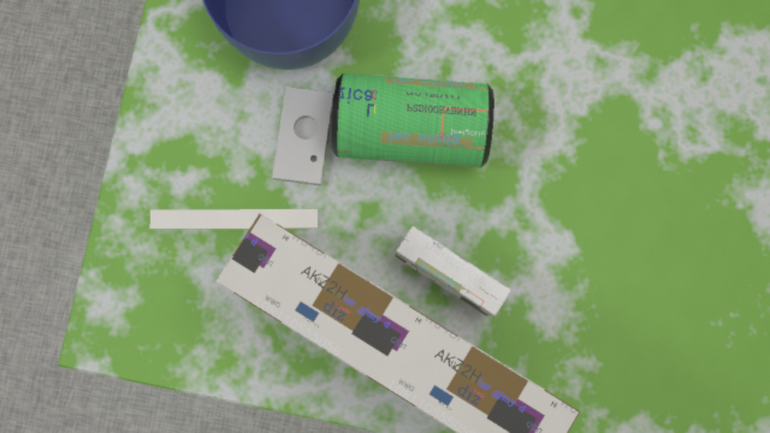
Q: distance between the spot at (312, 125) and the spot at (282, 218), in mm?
81
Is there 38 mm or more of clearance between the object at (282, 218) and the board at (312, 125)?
no
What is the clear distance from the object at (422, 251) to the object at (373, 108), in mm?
53
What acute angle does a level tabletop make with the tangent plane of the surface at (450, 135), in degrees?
28
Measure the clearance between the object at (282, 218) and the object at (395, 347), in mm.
5
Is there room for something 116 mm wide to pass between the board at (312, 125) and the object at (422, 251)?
no
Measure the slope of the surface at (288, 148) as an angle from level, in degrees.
0
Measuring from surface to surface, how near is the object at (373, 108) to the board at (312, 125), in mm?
4
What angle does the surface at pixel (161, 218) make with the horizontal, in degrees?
0
